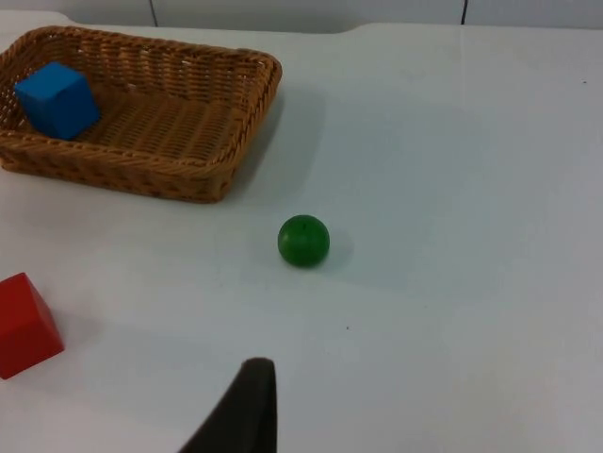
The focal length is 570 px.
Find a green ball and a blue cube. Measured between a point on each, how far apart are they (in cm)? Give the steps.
Green ball: pixel (304, 241), depth ≈ 45.6 cm
Blue cube: pixel (55, 98), depth ≈ 54.6 cm
Difference across the image ≈ 27.0 cm
Depth difference = 54.6 − 45.6 = 9.0 cm
Total distance = √(difference across the image² + depth difference²) = √(27.0² + 9.0²) = 28.5 cm
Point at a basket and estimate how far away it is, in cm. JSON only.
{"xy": [183, 106], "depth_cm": 61.6}
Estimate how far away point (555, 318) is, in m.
0.434
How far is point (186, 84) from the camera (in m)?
0.617
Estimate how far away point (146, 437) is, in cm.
39.0
